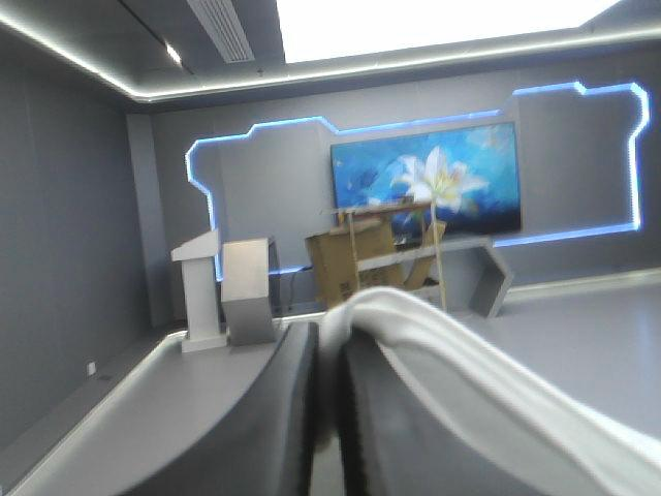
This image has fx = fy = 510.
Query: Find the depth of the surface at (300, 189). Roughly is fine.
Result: Approximately 17 feet
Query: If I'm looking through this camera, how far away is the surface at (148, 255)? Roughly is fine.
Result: Approximately 17 feet
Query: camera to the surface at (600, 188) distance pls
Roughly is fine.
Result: Approximately 17 feet
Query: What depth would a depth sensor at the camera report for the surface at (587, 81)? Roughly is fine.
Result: Approximately 17 feet
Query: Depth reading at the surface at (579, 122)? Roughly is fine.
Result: Approximately 17 feet
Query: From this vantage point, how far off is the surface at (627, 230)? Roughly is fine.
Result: Approximately 17 feet
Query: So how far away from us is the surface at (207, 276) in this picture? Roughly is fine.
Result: Approximately 16 feet
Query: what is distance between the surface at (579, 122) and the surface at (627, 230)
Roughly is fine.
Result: Approximately 4 feet
